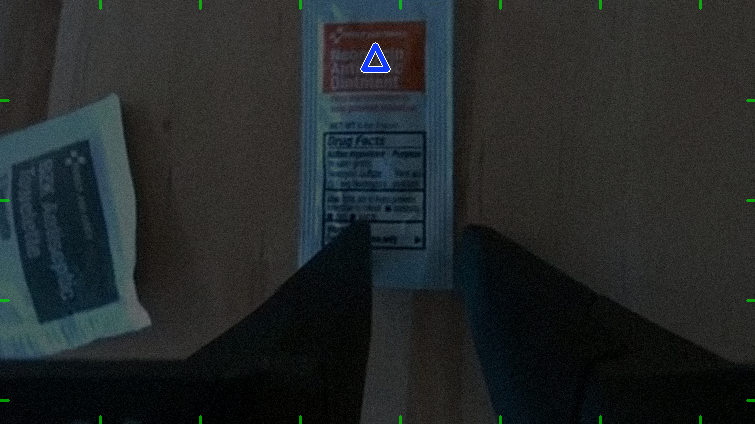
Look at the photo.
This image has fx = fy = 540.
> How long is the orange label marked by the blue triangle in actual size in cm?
around 2.1 cm
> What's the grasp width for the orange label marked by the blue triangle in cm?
around 1.4 cm
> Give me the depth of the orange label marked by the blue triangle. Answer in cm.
around 11.2 cm
